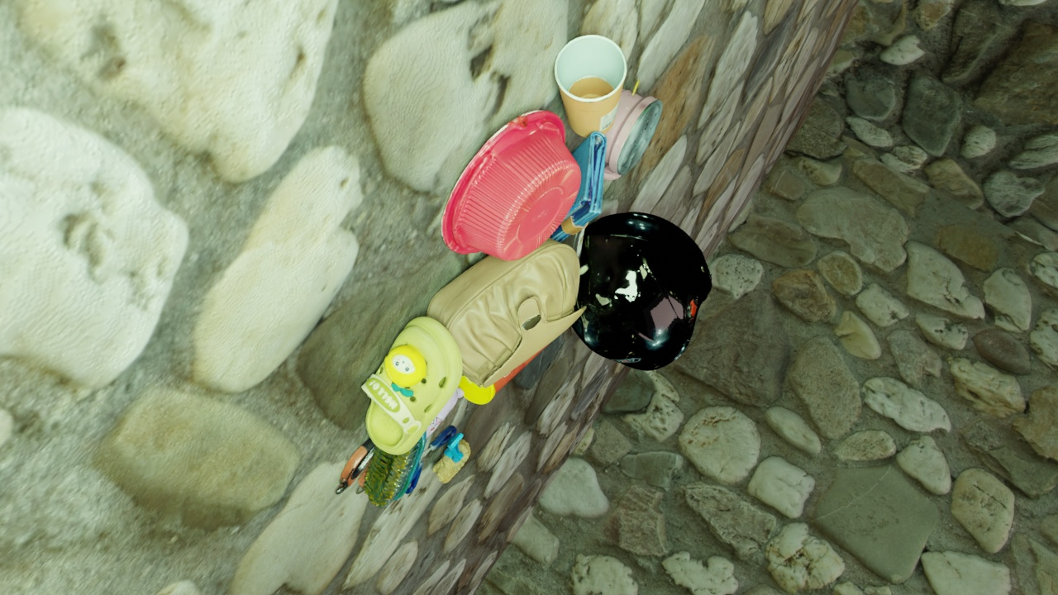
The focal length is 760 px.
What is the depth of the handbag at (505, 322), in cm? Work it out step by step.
Edge pixels: (457, 347), (577, 256)
Physical size across the view ≈ 18.7 cm
Size in the image = sqrt((577 - 457)^2 + (347 - 256)^2) = 151 px
Distance = focal length * physical size / size in the image = 760 * 18.7 / 151 = 94.1 cm
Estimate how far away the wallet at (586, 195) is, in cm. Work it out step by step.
Edge pixels: (593, 132), (565, 239)
Physical size across the view ≈ 13.8 cm
Size in the image = sqrt((593 - 565)^2 + (239 - 132)^2) = 111 px
Distance = focal length * physical size / size in the image = 760 * 13.8 / 111 = 94.5 cm
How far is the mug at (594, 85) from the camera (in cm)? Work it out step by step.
Edge pixels: (588, 34), (588, 135)
Physical size across the view ≈ 11.6 cm
Size in the image = 135 - 34 = 101 px
Distance = focal length * physical size / size in the image = 760 * 11.6 / 101 = 87.3 cm
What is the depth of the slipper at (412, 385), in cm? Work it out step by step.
Edge pixels: (449, 331), (369, 437)
Physical size across the view ≈ 15.3 cm
Size in the image = sqrt((449 - 369)^2 + (437 - 331)^2) = 133 px
Distance = focal length * physical size / size in the image = 760 * 15.3 / 133 = 87.4 cm
